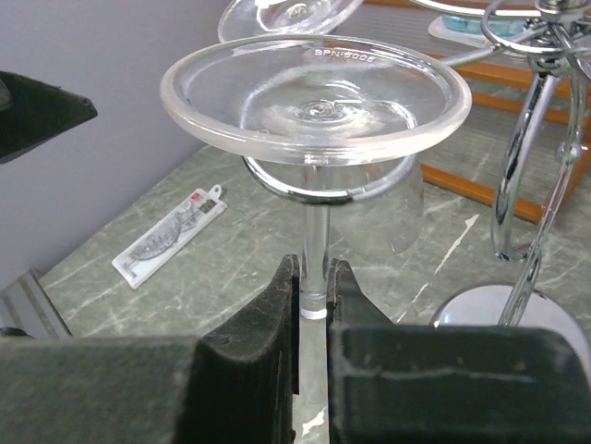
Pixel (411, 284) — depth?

441 millimetres

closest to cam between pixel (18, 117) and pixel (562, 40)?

pixel (562, 40)

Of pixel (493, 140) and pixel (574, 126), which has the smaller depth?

pixel (574, 126)

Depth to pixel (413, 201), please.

507 millimetres

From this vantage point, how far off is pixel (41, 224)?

661 millimetres

